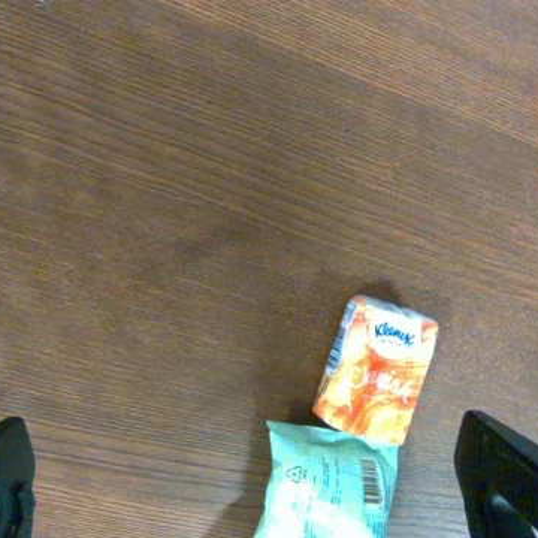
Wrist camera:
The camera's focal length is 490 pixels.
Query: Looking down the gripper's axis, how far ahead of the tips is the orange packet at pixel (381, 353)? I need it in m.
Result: 0.160 m
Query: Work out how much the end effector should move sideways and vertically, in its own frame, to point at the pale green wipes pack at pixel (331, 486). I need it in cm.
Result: right 4.6 cm and down 15.2 cm
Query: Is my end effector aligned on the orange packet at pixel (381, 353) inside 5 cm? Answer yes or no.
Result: no
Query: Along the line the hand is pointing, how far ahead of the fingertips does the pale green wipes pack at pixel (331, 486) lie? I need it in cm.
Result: 11.6 cm
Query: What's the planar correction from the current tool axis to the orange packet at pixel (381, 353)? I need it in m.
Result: right 0.078 m and down 0.094 m
